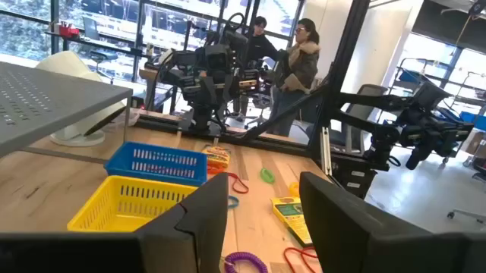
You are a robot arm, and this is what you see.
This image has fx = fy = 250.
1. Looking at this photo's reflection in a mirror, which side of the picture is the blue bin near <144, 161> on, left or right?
right
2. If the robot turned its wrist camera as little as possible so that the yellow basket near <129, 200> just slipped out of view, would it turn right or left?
right
